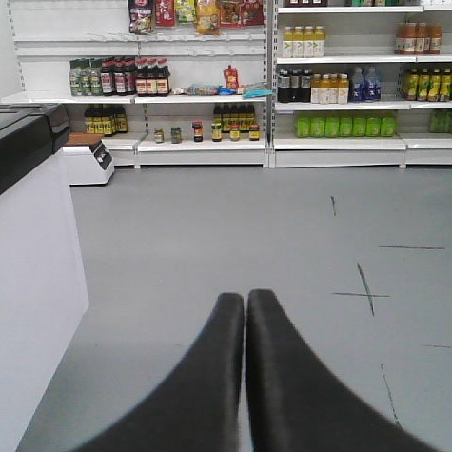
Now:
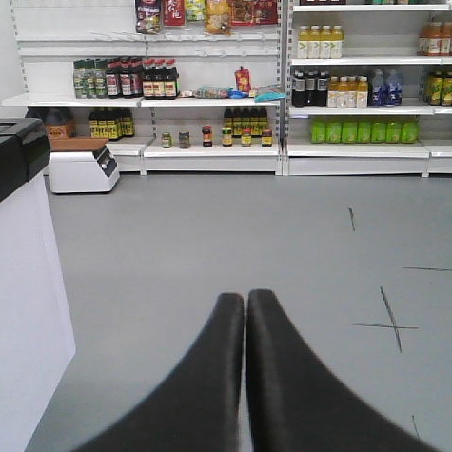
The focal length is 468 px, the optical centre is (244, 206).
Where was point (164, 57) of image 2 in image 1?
[156, 56]
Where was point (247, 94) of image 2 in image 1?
[236, 91]
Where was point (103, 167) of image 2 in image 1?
[99, 160]
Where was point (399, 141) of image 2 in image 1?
[378, 134]
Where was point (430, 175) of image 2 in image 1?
[407, 166]
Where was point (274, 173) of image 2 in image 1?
[262, 166]
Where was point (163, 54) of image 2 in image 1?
[155, 54]
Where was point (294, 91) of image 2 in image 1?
[280, 88]
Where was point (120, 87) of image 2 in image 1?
[114, 85]
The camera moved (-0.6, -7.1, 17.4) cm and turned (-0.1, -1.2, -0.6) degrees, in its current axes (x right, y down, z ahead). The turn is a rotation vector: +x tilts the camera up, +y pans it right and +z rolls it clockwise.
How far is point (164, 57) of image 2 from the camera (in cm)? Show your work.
Same point in image 1: (156, 56)
Lens distortion: small
With the camera's turn undone = (156, 56) rotated by (0.1, 1.2, 0.6) degrees = (168, 55)
Shift in x = 168 - 164 = 4 px, too small to triangulate
Depth by eye ≈ 321.3 cm
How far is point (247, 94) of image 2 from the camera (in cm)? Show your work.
Same point in image 1: (236, 91)
Lens distortion: small
With the camera's turn undone = (236, 91) rotated by (0.1, 1.2, 0.6) degrees = (247, 90)
Shift in y = 90 - 94 = -4 px, too small to triangulate
Depth by eye ≈ 306.0 cm
